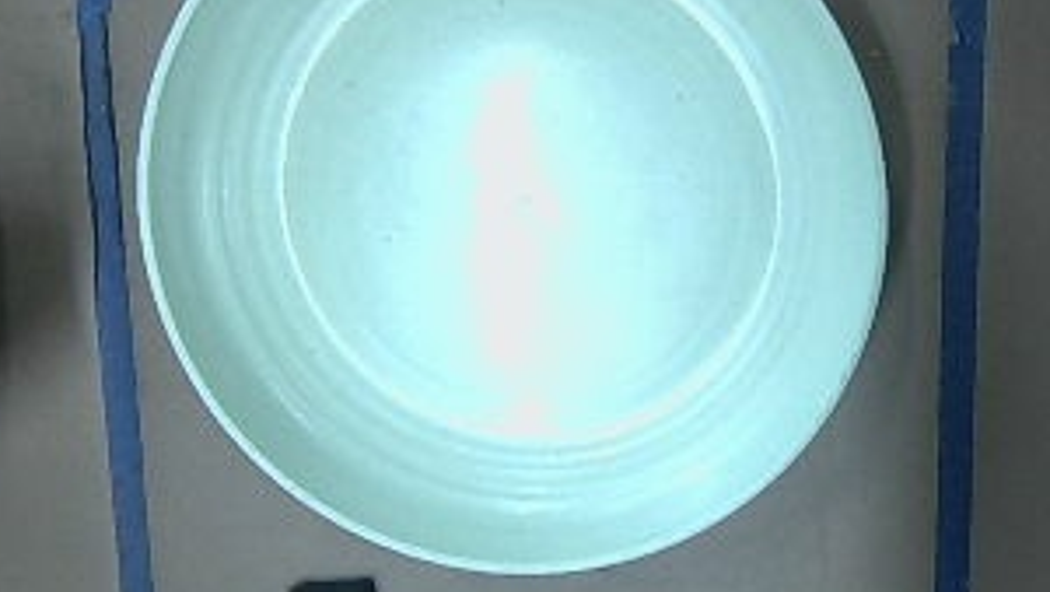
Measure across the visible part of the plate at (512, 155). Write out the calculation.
Physical size ≈ 19.5 cm
Edge pixels: (138, 199), (883, 199)
Size in the image = 883 − 138 = 745 px
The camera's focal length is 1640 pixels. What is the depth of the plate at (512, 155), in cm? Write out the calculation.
Depth = focal length × physical size / size in the image = 1640 × 19.5 / 745 = 42.9 cm
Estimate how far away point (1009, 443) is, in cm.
45.3
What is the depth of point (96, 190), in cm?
45.4
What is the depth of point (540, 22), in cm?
43.1
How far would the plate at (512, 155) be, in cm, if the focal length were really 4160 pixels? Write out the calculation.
Depth = focal length × physical size / size in the image = 4160 × 19.5 / 745 = 108.9 cm
